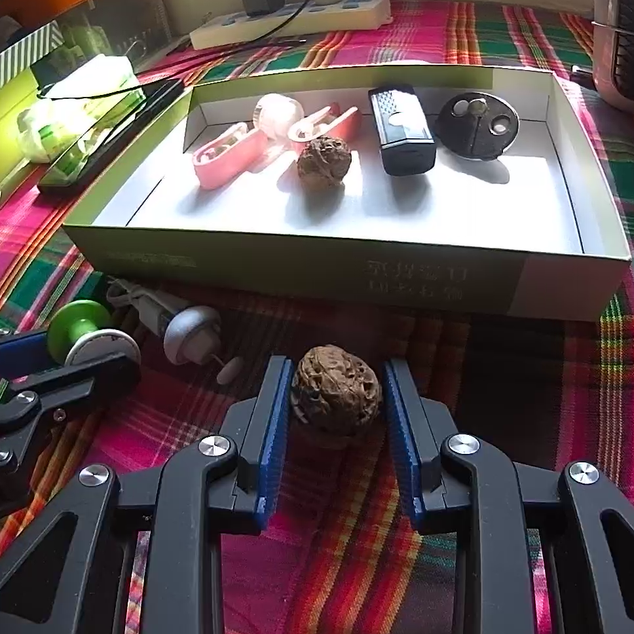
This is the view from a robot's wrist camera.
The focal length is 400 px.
[request] Where the shallow box at 519,234 currently is, that's where the black remote at 407,145 should go; what's the move in the camera's left/right, up/down and forward/back directions? Give it in metres. Count left and up and forward as positive. Return JSON.
[reply] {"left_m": -0.05, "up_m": -0.04, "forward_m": -0.02}
[request] which way does the shallow box at 519,234 need to move to get to the walnut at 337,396? left or right? Return JSON.
[reply] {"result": "left"}
[request] Does the walnut stay within the width that fits between gripper fingers opened to 0.01 m? Return JSON.
[reply] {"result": false}
